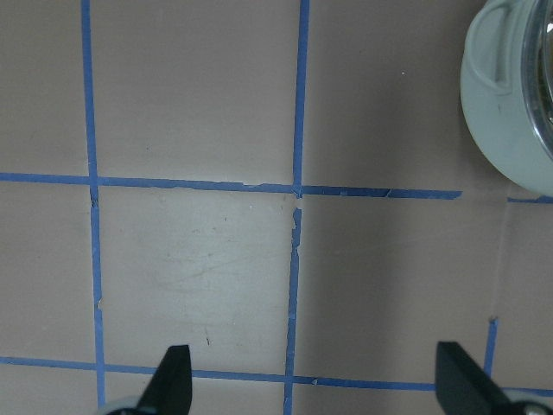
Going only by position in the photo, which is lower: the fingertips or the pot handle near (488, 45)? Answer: In the photo, the fingertips appear lower than the pot handle near (488, 45).
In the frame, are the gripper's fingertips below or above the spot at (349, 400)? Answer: The gripper's fingertips appear above the spot at (349, 400) in the frame.
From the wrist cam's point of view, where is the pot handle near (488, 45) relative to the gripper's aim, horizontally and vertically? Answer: Shift 6.6 in right and 7.0 in up.
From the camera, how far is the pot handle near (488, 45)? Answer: Maybe 13.4 in.
